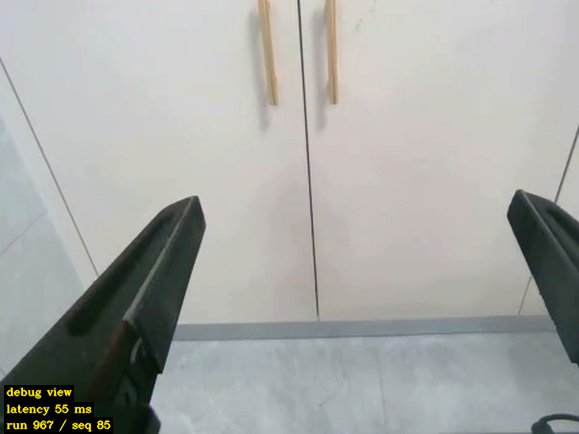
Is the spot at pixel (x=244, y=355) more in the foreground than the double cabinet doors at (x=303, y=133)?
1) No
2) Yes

1)

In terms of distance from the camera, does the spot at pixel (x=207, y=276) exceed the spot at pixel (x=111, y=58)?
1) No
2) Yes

2)

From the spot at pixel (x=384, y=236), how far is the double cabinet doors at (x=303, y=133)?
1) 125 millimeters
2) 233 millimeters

2)

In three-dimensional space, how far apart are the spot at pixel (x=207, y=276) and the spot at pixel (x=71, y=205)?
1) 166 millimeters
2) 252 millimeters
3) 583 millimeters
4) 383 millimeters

2)

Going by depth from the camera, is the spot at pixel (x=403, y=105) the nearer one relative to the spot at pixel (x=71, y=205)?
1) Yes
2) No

1)

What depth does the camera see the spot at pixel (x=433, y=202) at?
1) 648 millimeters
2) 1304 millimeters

1)

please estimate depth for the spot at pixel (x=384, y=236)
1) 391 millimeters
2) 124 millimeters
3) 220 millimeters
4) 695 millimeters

4)

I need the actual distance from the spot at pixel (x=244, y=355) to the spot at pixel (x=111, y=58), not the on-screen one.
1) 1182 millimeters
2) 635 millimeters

2)

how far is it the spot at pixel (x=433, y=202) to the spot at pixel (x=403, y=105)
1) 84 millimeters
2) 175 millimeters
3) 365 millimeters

2)

